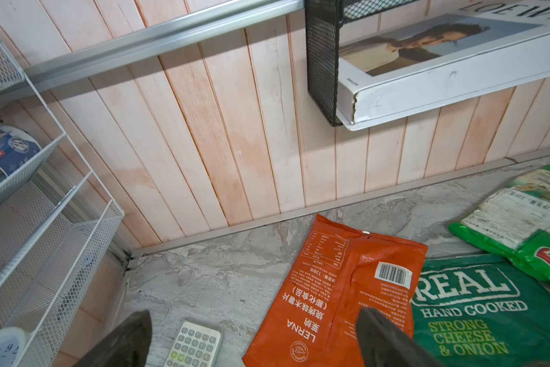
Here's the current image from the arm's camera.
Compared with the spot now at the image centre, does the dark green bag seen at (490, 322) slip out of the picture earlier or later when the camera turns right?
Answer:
later
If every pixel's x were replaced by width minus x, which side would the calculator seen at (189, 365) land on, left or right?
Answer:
right
